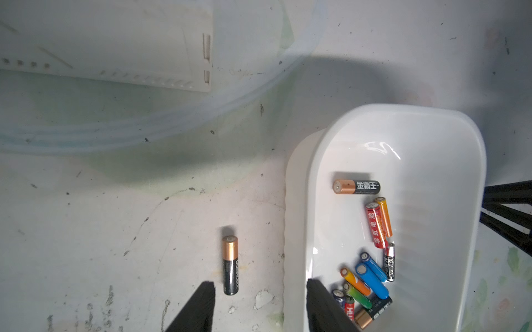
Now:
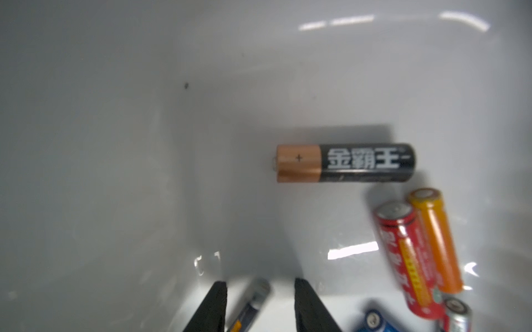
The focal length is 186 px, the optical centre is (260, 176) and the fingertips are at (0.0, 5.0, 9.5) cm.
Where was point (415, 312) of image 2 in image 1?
[377, 247]
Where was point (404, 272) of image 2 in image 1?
[376, 229]
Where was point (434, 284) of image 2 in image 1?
[384, 233]
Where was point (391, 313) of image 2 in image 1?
[369, 251]
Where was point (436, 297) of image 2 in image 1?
[384, 239]
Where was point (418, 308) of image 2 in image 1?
[379, 244]
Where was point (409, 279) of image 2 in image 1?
[378, 232]
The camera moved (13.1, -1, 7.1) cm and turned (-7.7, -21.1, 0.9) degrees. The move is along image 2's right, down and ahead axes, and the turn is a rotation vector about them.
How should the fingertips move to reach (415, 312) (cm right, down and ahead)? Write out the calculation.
Same point in image 1: (377, 247)
Lens distortion: small
Corrected for the turn = (377, 247) rotated by (7.7, 21.1, -0.9) degrees = (499, 238)
Shift in x = 499 - 415 = 84 px
Pixels from centre = 499 - 260 = 239 px
Depth = (focal length × move right - pixels from centre × move ahead) / shift = (186 × 13.1 - 239 × 7.1) / 84 = (2436.6 - 1696.9) / 84 = 739.7 / 84 = 8.8 cm
Right of the camera ≈ 7.4 cm
Down from the camera ≈ 6.0 cm
Offset = (right, down, depth) - fingertips = (7.4, 6.0, 8.8) - (0.0, 5.0, 9.5) = (7.4, 1.0, -0.7) cm
Between the fingers? no
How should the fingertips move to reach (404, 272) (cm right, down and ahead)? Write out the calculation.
Same point in image 1: (376, 229)
Lens distortion: small
Corrected for the turn = (376, 229) rotated by (7.7, 21.1, -0.9) degrees = (500, 215)
Shift in x = 500 - 404 = 96 px
Pixels from centre = 500 - 260 = 240 px
Depth = (focal length × move right - pixels from centre × move ahead) / shift = (186 × 13.1 - 240 × 7.1) / 96 = (2436.6 - 1704) / 96 = 732.6 / 96 = 7.6 cm
Right of the camera ≈ 5.9 cm
Down from the camera ≈ 3.6 cm
Offset = (right, down, depth) - fingertips = (5.9, 3.6, 7.6) - (0.0, 5.0, 9.5) = (5.9, -1.4, -1.9) cm
Between the fingers? no
